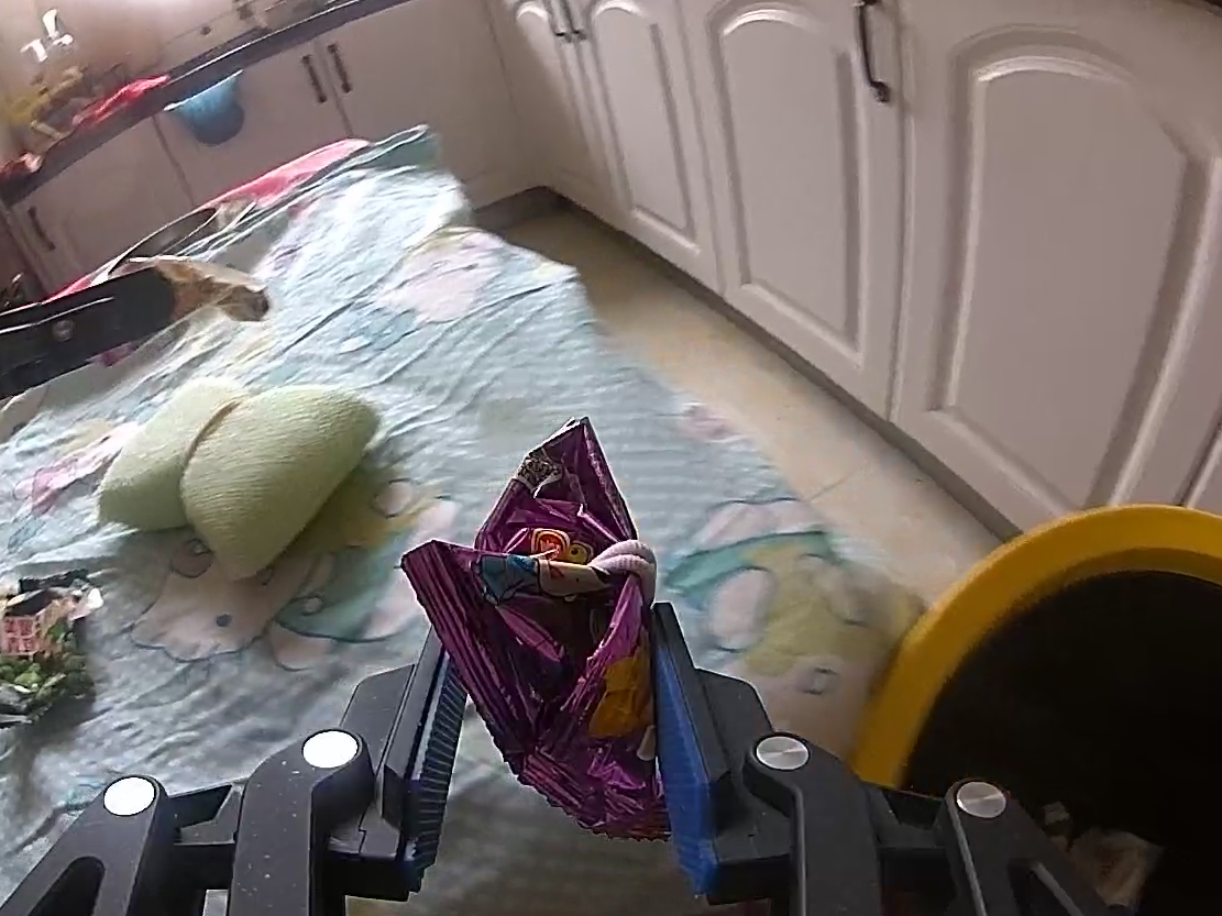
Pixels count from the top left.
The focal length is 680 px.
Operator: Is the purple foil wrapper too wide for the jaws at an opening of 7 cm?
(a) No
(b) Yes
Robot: (a)
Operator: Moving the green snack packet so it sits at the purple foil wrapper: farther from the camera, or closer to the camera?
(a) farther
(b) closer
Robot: (b)
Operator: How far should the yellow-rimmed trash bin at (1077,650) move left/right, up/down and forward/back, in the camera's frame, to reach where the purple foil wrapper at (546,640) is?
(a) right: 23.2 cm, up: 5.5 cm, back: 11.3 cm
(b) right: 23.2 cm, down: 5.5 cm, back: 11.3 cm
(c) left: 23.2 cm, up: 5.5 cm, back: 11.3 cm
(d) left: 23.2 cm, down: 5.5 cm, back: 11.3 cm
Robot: (c)
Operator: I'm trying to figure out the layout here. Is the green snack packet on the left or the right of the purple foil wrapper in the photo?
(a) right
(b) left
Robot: (b)
